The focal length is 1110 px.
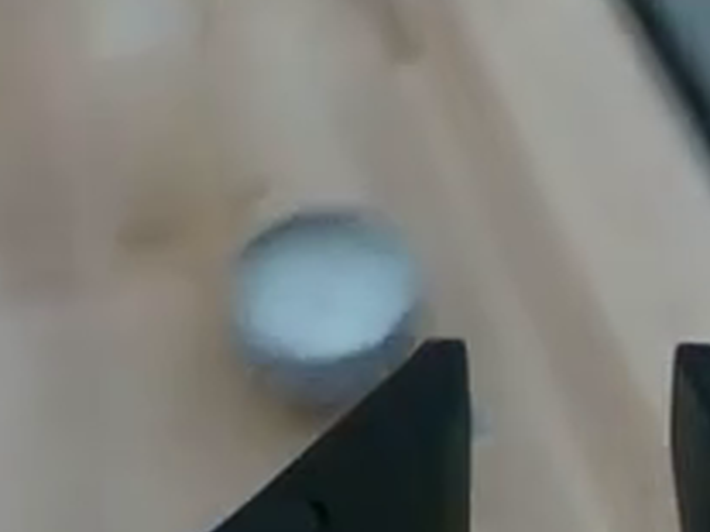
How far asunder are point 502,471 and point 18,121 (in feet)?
0.752

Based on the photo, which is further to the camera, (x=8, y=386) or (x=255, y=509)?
(x=8, y=386)

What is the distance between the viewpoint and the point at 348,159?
0.434 m

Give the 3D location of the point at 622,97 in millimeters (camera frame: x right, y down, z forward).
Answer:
(113, -71, 457)

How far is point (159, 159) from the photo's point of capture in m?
0.432

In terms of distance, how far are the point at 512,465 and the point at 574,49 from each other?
0.197m

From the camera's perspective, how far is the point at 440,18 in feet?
1.573

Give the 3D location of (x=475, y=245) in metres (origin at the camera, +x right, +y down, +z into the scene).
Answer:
(0.046, -0.008, 0.413)

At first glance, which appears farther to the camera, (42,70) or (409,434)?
(42,70)

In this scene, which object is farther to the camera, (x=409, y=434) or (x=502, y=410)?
(x=502, y=410)

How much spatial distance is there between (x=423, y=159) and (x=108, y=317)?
0.434 feet

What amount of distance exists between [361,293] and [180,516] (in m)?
0.088

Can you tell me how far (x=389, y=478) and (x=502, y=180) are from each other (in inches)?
14.25

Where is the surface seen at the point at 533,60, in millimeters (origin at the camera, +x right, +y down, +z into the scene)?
(77, -88, 467)

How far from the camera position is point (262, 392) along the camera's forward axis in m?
0.377

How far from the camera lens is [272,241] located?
37.1cm

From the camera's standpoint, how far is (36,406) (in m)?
0.374

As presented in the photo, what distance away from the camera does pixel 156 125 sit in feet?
1.450

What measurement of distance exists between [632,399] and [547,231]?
74 millimetres

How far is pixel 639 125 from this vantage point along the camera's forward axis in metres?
0.449

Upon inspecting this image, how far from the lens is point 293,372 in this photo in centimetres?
35.2
